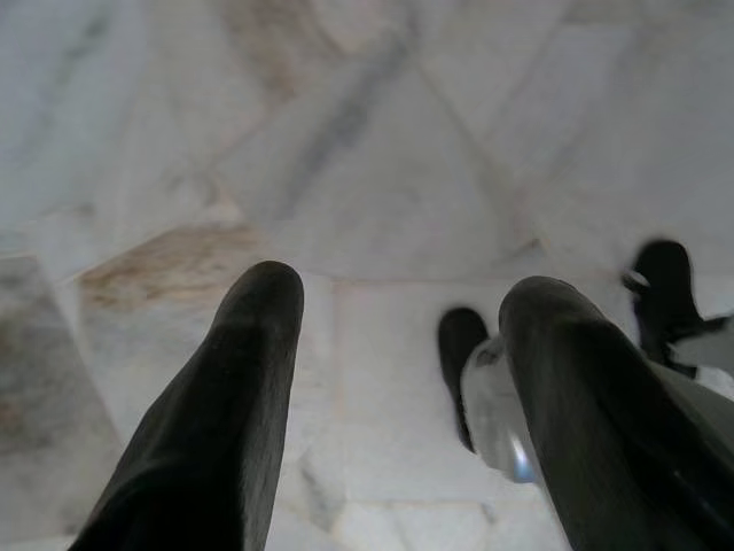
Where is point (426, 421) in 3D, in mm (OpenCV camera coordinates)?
(73, 197, 634)

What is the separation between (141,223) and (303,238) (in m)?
0.229

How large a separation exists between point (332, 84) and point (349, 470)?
52.6 centimetres

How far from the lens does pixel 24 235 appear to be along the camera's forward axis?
65.5cm

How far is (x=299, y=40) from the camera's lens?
2.018ft

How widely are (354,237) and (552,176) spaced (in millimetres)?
270

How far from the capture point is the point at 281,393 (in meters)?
0.084

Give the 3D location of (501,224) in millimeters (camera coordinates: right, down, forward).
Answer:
(170, -69, 613)

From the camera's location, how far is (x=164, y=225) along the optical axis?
643mm

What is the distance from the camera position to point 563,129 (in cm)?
60.2

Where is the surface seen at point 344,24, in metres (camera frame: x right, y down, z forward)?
(-0.037, -0.333, 0.610)

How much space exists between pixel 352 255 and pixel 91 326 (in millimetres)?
389

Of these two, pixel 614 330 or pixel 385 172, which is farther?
pixel 385 172

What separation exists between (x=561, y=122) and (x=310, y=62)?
0.339 meters

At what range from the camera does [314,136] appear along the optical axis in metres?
0.621

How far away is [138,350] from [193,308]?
10.3 centimetres

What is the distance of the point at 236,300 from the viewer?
85 mm

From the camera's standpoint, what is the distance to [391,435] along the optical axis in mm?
639

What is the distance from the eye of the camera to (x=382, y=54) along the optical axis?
60.9cm

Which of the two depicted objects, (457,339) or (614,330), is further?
(457,339)
